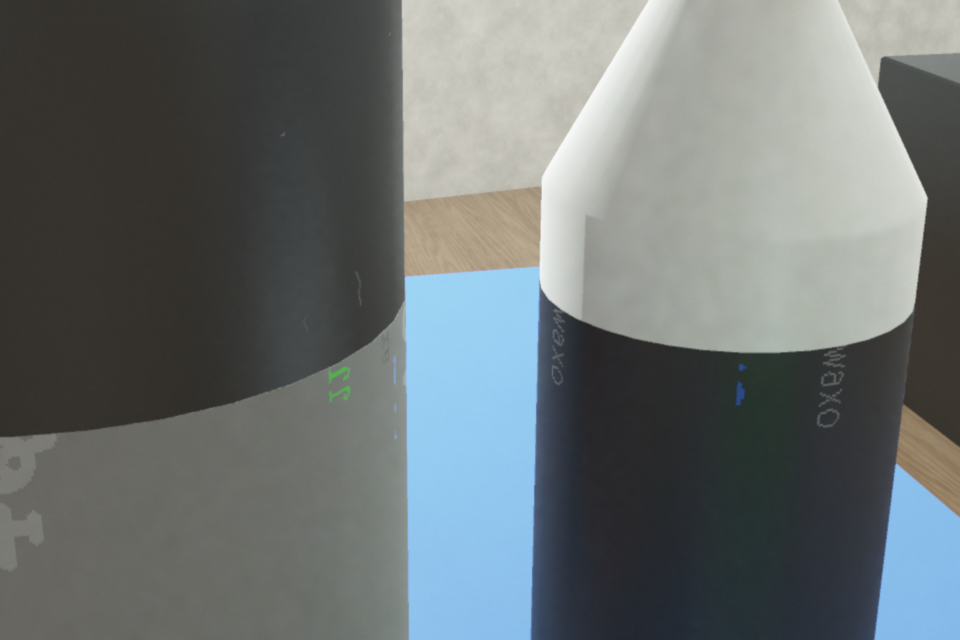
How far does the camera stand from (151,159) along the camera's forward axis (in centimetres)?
12.5

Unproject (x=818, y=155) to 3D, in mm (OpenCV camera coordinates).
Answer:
(55, -27, 238)

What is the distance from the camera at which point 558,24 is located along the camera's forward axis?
3.43 meters

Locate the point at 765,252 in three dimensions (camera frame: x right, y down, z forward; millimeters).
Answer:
(46, -11, 236)

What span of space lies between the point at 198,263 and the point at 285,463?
2.3 centimetres

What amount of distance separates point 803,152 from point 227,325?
5.17 inches

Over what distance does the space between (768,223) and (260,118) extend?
12.4 cm

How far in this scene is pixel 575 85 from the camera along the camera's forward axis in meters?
3.50

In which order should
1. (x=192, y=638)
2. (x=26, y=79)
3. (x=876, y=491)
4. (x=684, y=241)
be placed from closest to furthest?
(x=26, y=79), (x=192, y=638), (x=684, y=241), (x=876, y=491)

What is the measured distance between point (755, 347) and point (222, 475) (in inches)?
4.92

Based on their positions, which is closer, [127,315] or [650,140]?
[127,315]

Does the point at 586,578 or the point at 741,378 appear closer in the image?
the point at 741,378

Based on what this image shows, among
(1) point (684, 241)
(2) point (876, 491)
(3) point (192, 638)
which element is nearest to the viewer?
(3) point (192, 638)

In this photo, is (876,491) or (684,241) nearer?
(684,241)

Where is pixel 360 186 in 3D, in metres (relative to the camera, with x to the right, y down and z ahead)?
(-0.012, -0.013, 0.144)

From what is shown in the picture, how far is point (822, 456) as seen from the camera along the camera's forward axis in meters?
0.25

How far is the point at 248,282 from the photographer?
0.439 ft

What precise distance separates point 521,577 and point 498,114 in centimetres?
309.3

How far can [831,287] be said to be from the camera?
24.0 centimetres

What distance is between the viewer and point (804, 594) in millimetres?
261

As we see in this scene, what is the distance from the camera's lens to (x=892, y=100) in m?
2.30

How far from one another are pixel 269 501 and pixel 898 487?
0.34 m

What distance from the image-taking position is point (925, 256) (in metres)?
2.25
